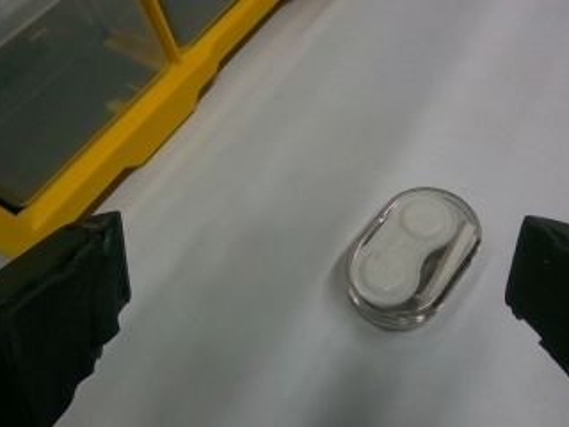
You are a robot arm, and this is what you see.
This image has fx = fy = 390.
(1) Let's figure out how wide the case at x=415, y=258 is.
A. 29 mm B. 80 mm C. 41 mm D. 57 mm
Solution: C.
